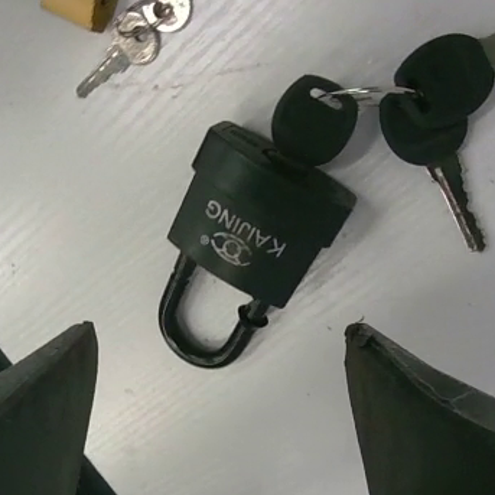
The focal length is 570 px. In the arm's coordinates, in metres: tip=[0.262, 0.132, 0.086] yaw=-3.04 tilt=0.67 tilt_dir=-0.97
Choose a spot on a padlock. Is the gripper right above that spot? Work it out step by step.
Padlock: at (259, 214)
Spot straight below the gripper: (279, 271)
Gap right in the image ≈ -0.007 m
Gap up in the image ≈ 0.021 m
Image right, in the arm's axes = (cos(yaw), sin(yaw)) = (cos(-3.04), sin(-3.04)) = (-0.995, -0.101)
Image up, in the arm's axes = (-sin(yaw), cos(yaw)) = (0.101, -0.995)
Move = gap right * image right + gap up * image up = -0.007 * (-0.995, -0.101) + 0.021 * (0.101, -0.995) = (0.009, -0.020) m
New position = tip + move = (0.262, 0.132) + (0.009, -0.020) = (0.271, 0.112) m
Length of the move = sqrt(0.009^2 + (-0.020)^2) = 0.022 m
Lined up (within 0.02 m)? 0.022 >= 0.02, so no
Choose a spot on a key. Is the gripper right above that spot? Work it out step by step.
Key: at (453, 67)
Spot straight below the gripper: (279, 271)
Gap right in the image ≈ 0.051 m
Gap up in the image ≈ 0.068 m
Image right, in the arm's axes = (cos(yaw), sin(yaw)) = (cos(-3.04), sin(-3.04)) = (-0.995, -0.101)
Image up, in the arm's axes = (-sin(yaw), cos(yaw)) = (0.101, -0.995)
Move = gap right * image right + gap up * image up = 0.051 * (-0.995, -0.101) + 0.068 * (0.101, -0.995) = (-0.044, -0.073) m
New position = tip + move = (0.262, 0.132) + (-0.044, -0.073) = (0.218, 0.059) m
Length of the move = sqrt((-0.044)^2 + (-0.073)^2) = 0.085 m
Lined up (within 0.02 m)? 0.085 >= 0.02, so no
